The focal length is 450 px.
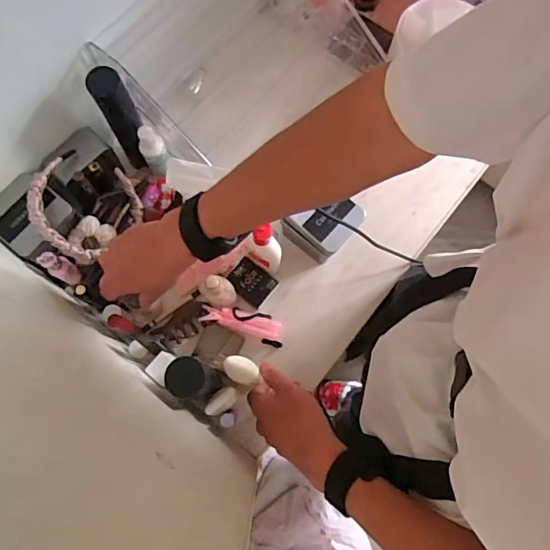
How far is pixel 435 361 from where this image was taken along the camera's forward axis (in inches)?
15.77

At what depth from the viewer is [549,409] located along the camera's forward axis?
235mm

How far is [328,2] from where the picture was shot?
66.0 centimetres

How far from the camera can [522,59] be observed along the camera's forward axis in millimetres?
224

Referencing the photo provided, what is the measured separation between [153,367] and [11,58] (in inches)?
15.92

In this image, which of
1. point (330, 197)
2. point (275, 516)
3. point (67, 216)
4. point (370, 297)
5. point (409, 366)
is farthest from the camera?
point (275, 516)

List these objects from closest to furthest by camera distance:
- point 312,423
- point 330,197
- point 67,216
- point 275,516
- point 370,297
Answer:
point 330,197 < point 312,423 < point 67,216 < point 370,297 < point 275,516

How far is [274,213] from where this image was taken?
386 millimetres

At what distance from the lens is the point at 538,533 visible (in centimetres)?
22.1

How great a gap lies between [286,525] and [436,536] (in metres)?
0.660

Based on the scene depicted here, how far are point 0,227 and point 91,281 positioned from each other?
12.8 centimetres

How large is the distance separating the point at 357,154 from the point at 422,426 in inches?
9.28

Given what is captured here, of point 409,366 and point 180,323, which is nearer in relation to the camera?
point 409,366

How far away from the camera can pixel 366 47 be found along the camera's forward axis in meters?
0.676

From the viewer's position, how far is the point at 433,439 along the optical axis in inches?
14.88

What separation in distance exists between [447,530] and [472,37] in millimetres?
348

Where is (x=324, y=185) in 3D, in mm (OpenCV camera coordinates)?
(39, -71, 355)

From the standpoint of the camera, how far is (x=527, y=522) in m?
0.228

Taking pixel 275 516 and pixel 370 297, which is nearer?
pixel 370 297

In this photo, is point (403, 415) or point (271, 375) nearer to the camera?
point (403, 415)

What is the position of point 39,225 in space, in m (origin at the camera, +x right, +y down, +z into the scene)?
(-0.281, -0.059, 0.538)

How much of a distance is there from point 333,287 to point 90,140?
390mm

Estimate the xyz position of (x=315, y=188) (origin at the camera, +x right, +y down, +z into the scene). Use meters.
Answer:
(0.032, -0.069, 0.360)
